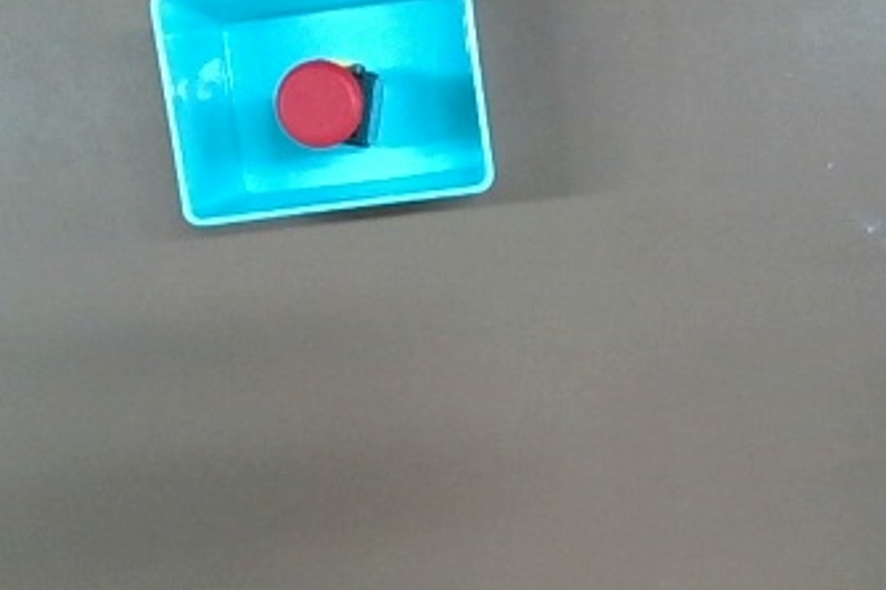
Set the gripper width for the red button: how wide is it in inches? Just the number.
1.5

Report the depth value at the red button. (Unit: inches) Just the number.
17.8

